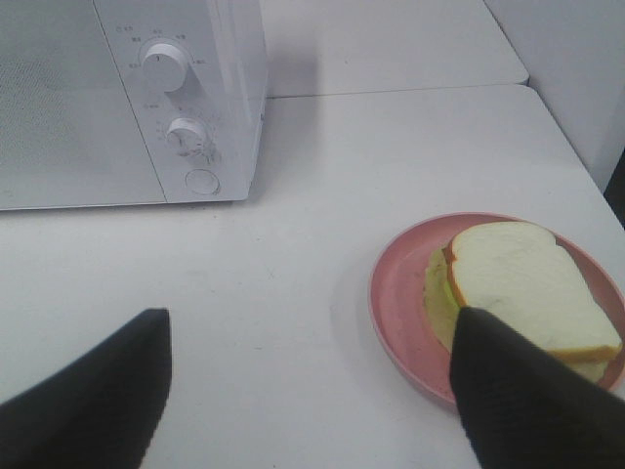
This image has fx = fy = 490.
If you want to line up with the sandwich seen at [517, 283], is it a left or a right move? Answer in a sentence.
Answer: To grasp the sandwich seen at [517, 283], the jaws have to slide right.
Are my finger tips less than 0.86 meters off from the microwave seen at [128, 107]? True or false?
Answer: True.
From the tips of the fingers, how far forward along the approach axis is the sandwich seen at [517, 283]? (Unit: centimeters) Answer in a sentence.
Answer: The along-axis distance from the fingertips to the sandwich seen at [517, 283] works out to 24.6 centimeters.
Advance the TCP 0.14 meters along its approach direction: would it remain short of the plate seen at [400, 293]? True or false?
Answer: True.
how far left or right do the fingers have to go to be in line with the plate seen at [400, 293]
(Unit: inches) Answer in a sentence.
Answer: Centering the tool tip on the plate seen at [400, 293] calls for a sideways translation of 3.5 inches right.
